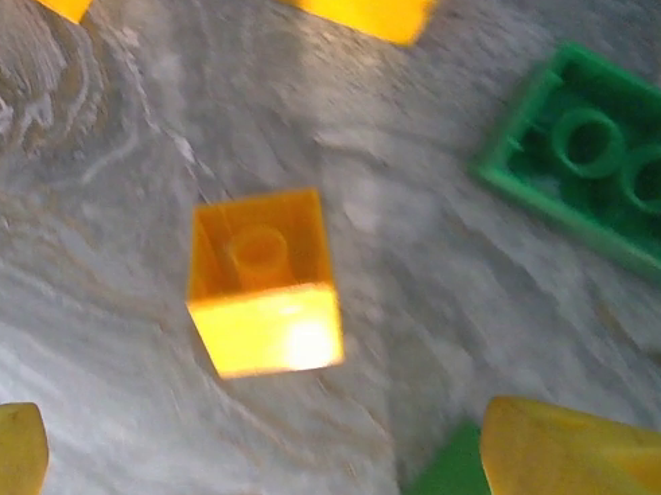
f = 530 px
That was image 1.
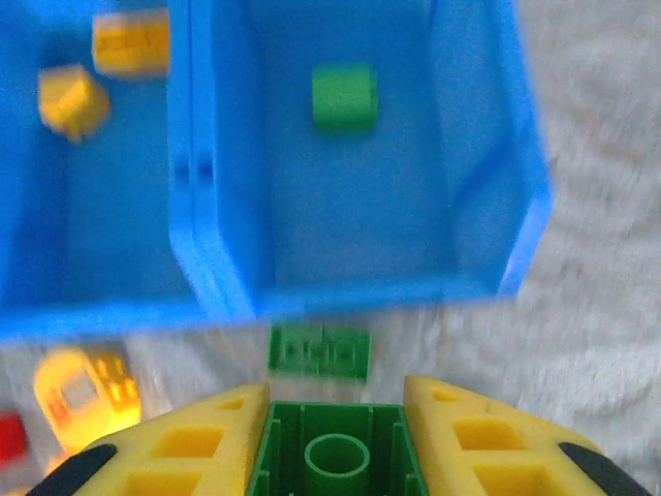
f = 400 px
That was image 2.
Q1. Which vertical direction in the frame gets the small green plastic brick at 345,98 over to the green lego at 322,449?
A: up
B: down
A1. B

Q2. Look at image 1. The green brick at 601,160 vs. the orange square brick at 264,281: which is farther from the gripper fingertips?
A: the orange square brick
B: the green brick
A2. B

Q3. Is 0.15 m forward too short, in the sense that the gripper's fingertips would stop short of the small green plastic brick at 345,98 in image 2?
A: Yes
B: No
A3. A

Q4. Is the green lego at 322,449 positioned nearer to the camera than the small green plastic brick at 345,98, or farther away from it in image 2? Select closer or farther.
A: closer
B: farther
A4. A

